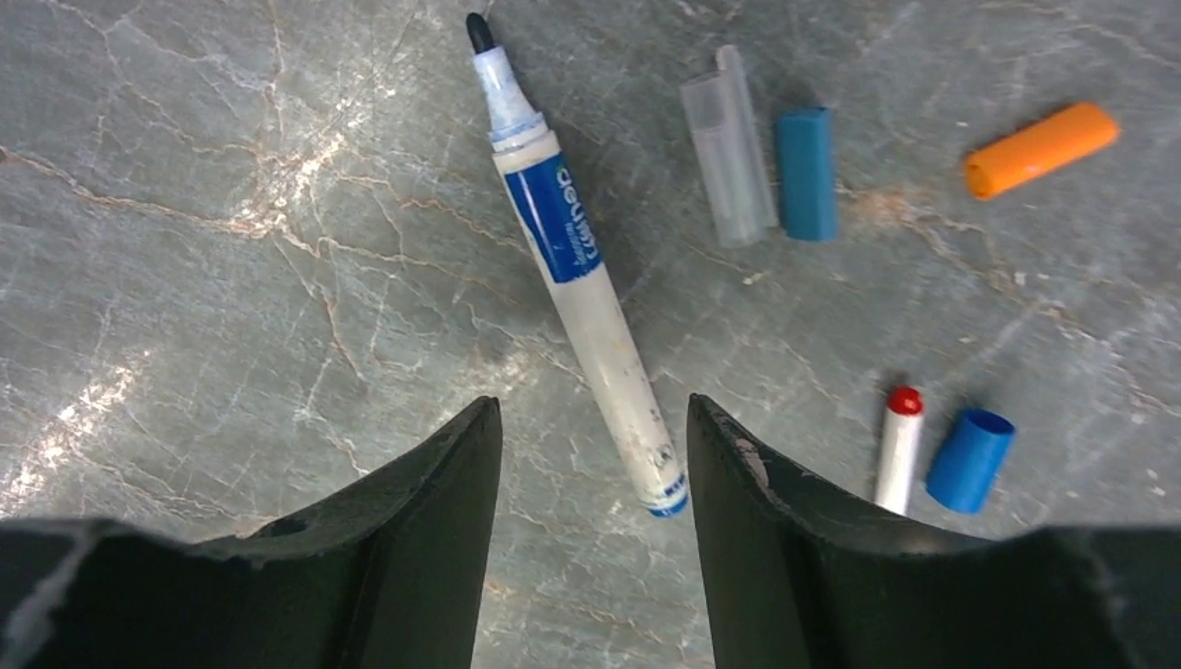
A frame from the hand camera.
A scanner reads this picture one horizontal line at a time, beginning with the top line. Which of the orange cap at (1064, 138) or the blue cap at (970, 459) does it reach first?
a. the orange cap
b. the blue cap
a

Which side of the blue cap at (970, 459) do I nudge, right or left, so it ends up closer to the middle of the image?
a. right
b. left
a

